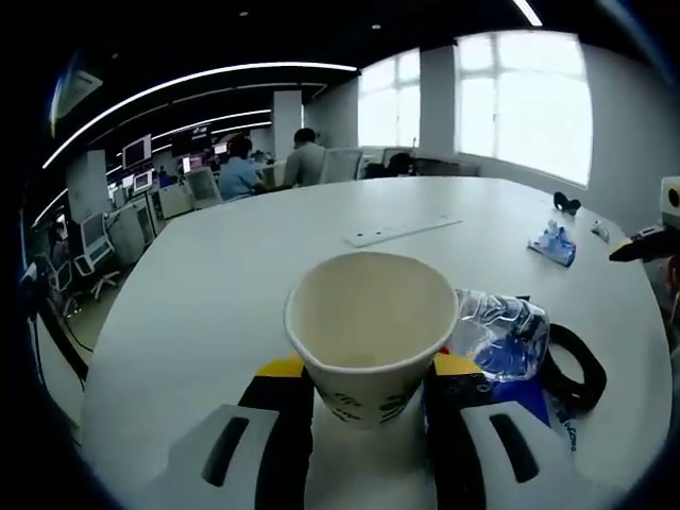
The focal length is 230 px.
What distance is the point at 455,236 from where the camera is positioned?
39.7cm

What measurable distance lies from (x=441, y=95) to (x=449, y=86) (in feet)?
0.636

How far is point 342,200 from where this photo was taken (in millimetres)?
629

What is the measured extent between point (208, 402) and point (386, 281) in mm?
166

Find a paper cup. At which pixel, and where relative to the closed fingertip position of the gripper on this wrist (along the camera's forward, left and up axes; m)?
(369,332), offset (-0.003, -0.006, 0.012)

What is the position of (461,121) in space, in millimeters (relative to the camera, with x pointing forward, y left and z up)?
(2270, -1271, 1798)

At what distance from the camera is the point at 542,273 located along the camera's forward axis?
10.96 inches

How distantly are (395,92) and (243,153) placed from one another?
2760mm

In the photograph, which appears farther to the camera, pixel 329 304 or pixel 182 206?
pixel 182 206

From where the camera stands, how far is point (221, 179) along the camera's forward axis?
5.467 feet

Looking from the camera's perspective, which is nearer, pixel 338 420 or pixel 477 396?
pixel 477 396

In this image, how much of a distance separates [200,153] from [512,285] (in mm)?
3352

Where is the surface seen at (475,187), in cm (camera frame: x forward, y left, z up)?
(94.9, -54.7, 36.0)

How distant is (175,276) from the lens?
0.900 feet

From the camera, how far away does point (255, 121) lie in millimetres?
4645

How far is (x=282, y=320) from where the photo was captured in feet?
0.691

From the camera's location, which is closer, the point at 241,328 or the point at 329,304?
the point at 329,304

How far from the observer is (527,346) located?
12.0cm
